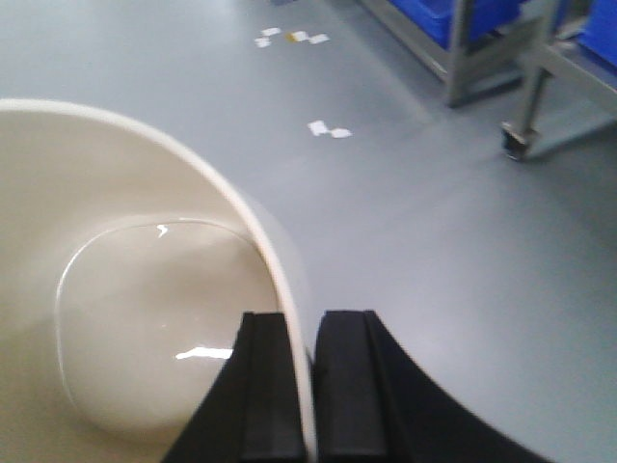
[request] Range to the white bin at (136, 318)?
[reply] about 20.5cm
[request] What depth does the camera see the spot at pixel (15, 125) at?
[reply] about 15.3cm
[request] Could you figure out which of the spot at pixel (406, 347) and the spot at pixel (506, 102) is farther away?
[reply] the spot at pixel (506, 102)
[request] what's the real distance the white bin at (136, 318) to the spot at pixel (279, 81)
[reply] about 168.1cm
